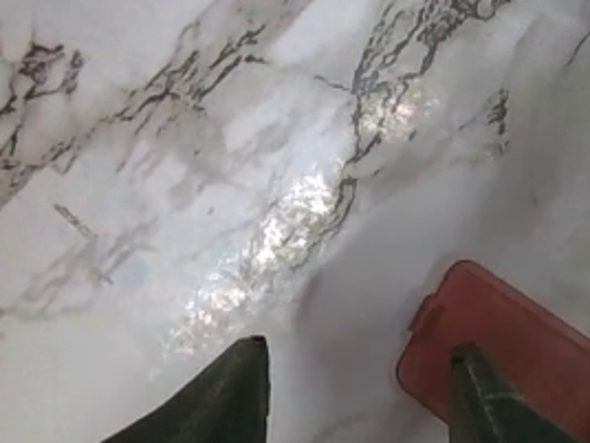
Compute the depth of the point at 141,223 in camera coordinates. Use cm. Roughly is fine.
17 centimeters or so.
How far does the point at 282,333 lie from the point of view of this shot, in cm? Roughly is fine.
Looks like 17 centimeters.
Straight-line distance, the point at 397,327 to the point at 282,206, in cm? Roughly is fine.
My estimate is 3 centimeters.
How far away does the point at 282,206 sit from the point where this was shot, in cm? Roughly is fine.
It's about 16 centimeters away.
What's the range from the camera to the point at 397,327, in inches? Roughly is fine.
The depth is 6 inches.
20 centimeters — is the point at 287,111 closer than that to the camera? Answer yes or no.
Yes.
